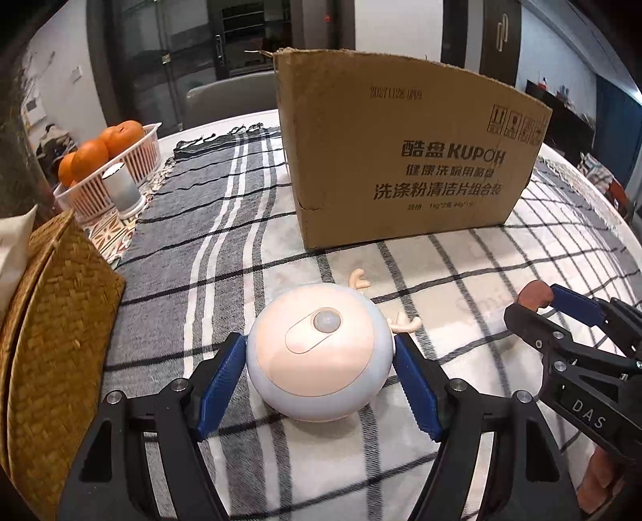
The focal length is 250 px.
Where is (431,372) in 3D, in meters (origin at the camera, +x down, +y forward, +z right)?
(0.038, 0.080, 0.043)

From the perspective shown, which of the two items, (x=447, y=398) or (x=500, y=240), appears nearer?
(x=447, y=398)

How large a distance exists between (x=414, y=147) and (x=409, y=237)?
9.0 cm

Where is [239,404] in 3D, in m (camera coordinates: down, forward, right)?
(0.079, 0.128, -0.047)

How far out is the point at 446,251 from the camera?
19.9 cm

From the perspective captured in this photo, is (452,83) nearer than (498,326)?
Yes

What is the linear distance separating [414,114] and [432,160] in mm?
40

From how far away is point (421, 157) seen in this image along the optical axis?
0.144 meters

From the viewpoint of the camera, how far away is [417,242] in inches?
8.11

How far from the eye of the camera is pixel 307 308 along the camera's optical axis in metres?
0.108

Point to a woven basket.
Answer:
(52, 341)

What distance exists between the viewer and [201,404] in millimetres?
65

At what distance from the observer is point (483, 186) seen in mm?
170

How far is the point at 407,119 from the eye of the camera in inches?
4.74

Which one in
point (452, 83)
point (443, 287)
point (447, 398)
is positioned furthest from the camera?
point (443, 287)

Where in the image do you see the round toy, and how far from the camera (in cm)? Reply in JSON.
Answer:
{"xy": [318, 356], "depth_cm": 9.4}

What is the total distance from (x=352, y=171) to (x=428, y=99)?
0.228 ft

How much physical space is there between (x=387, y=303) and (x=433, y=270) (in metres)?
0.054

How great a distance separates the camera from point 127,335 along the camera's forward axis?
0.508 ft
